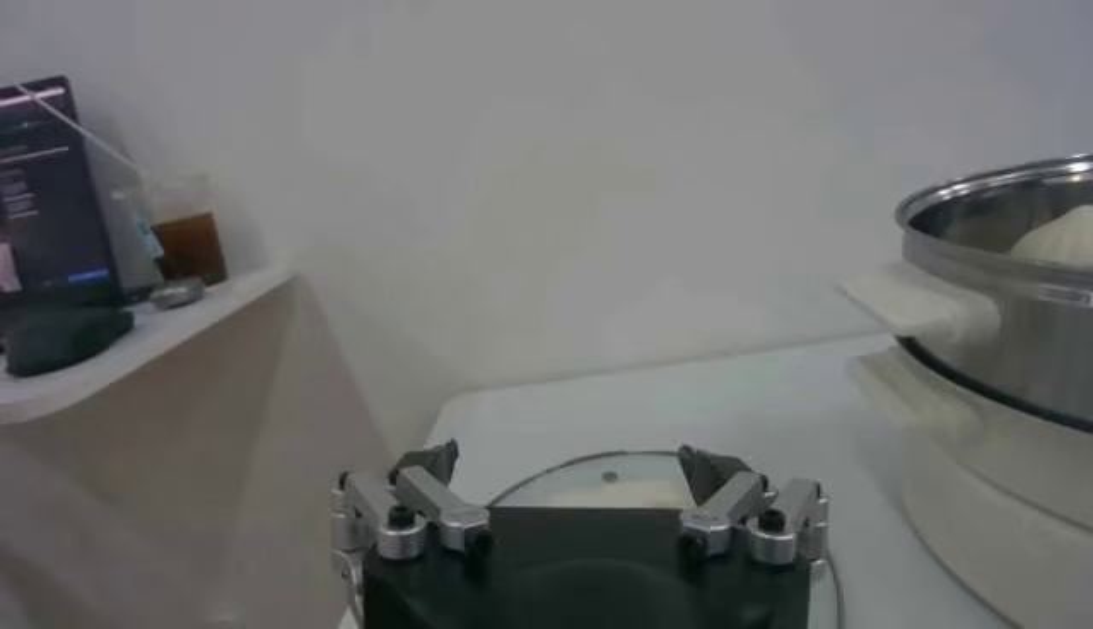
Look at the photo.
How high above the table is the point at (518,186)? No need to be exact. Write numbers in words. Twenty-four centimetres
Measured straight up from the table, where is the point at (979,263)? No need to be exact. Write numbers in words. Twenty-two centimetres
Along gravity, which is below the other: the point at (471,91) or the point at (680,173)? The point at (680,173)
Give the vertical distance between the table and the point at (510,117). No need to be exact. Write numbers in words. Thirty-two centimetres
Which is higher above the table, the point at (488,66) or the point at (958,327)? The point at (488,66)
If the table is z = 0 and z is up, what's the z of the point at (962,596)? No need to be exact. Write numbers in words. Zero centimetres
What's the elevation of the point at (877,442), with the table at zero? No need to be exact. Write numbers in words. Zero centimetres
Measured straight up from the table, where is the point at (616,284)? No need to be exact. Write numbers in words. Eleven centimetres
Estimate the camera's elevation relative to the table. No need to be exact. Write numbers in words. Thirty-three centimetres
